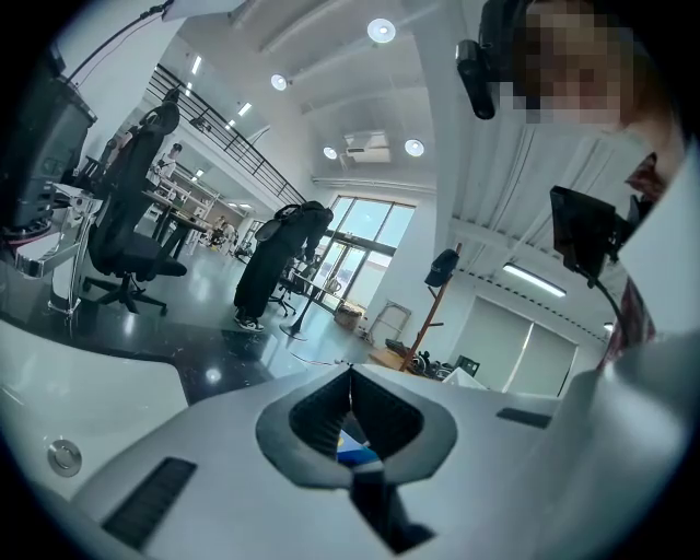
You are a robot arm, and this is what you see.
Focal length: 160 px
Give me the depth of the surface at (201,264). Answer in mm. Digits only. 2548
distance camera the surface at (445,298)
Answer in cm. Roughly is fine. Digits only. 370
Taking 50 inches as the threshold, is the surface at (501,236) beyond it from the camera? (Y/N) Y
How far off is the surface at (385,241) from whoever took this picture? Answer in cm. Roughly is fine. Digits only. 501
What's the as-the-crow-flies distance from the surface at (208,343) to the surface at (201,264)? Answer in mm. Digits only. 3432
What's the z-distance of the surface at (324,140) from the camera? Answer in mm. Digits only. 5094
